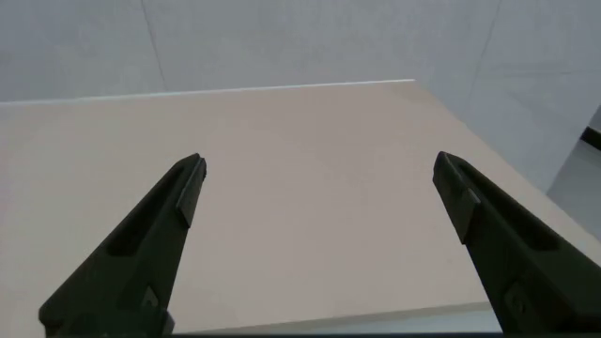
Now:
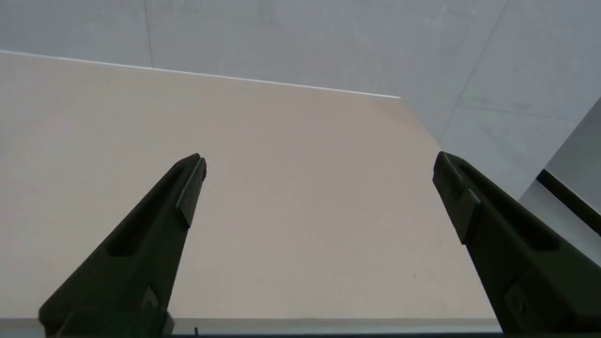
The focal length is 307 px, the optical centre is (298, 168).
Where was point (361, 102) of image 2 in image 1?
[374, 91]
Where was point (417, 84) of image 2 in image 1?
[430, 62]
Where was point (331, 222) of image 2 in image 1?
[359, 217]
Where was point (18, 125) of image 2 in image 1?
[55, 166]
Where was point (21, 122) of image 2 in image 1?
[57, 163]
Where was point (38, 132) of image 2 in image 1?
[73, 170]
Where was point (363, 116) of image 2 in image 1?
[379, 105]
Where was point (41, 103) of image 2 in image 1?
[73, 143]
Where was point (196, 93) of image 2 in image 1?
[211, 109]
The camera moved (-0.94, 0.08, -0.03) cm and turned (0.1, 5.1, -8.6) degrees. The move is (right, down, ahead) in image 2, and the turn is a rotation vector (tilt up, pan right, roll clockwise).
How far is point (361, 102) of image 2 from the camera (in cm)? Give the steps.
In image 1: (374, 91)
Lens distortion: small
With the camera's turn undone = (374, 91) rotated by (-0.1, -5.1, 8.6) degrees = (356, 103)
Parallax in x = 356 - 361 = -5 px, too small to triangulate
Estimated depth ≈ 68.5 cm
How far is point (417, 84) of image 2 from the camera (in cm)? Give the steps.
In image 1: (430, 62)
Lens distortion: small
With the camera's turn undone = (430, 62) rotated by (-0.1, -5.1, 8.6) degrees = (412, 84)
Parallax in x = 412 - 417 = -5 px, too small to triangulate
Estimated depth ≈ 82.6 cm
